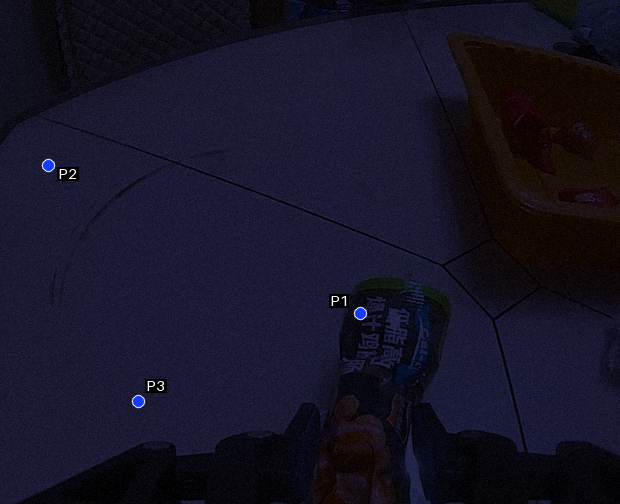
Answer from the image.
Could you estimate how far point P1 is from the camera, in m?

0.17m

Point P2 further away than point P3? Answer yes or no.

yes

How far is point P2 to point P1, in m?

0.30m

